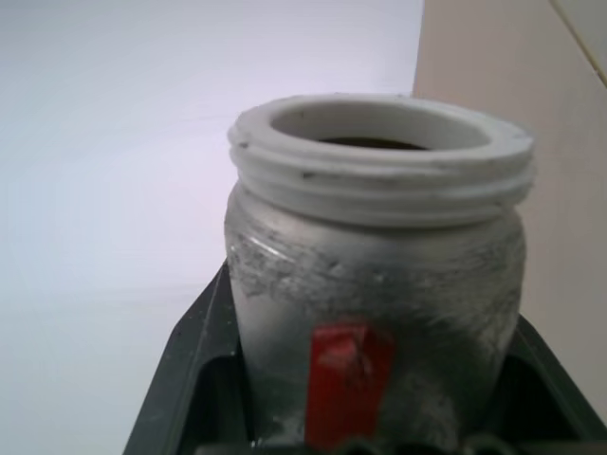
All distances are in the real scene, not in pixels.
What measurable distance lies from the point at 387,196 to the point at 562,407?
44 mm

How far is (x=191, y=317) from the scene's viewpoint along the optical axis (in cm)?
6.7

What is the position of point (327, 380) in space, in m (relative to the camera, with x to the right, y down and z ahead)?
(0.004, 0.024, 0.059)

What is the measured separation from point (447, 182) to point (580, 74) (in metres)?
0.273

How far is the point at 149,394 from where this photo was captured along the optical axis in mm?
56

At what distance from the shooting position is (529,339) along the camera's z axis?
0.223 feet

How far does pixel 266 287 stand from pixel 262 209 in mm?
12

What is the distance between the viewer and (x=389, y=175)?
0.179 feet

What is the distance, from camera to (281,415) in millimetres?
61

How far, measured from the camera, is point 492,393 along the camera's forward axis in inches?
2.58

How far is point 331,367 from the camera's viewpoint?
0.192 ft

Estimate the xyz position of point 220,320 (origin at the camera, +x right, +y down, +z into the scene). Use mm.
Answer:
(-15, 16, 66)

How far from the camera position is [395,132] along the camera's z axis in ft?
0.213

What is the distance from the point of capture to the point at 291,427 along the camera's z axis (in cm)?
6.1

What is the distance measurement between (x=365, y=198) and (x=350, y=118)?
0.017 metres

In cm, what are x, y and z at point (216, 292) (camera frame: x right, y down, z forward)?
(-1.7, 1.2, 7.1)
